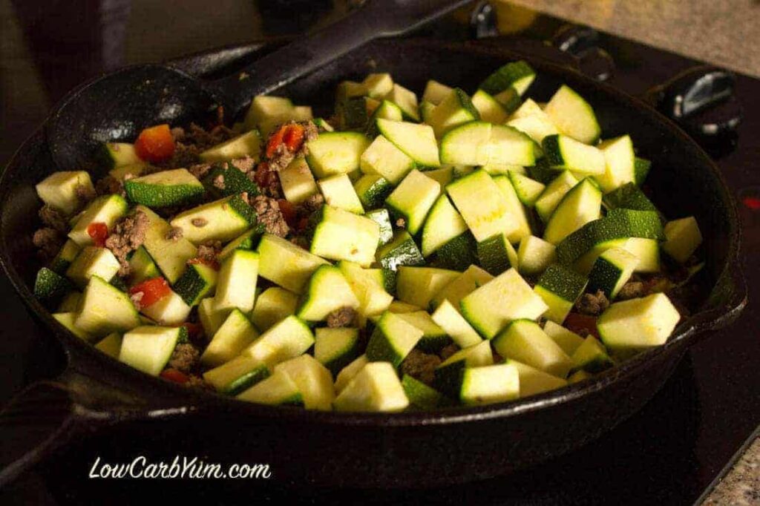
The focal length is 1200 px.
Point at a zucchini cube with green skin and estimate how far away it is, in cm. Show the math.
Position in the image: (501, 304)
Opposite edges: (462, 315), (536, 294)
Size in pixels = √((536 - 462)² + (315 - 294)²) = 77 px
Actual size ≈ 2.9 cm
Depth = focal length × actual size / size in pixels = 1200 × 2.9 / 77 = 45.2 cm
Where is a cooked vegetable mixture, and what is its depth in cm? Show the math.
Position in the image: (371, 248)
Opposite edges: (42, 257), (699, 244)
Size in pixels = √((699 - 42)² + (257 - 244)²) = 657 px
Actual size ≈ 26.4 cm
Depth = focal length × actual size / size in pixels = 1200 × 26.4 / 657 = 48.2 cm
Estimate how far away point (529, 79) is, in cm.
58.5
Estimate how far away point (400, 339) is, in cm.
43.3
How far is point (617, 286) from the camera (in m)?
0.47
